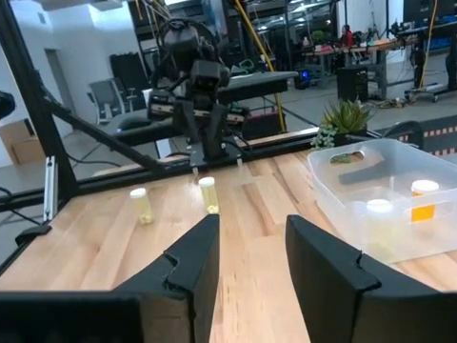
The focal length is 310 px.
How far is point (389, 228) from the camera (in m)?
0.327
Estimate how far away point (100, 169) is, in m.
0.874
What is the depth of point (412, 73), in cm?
444.7
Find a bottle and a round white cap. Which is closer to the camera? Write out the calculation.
Bottle: at (139, 198), depth: about 52.5 cm
Round white cap: at (378, 205), depth: about 32.3 cm
Compare the depths: 32.3 < 52.5
Closer to the camera: round white cap
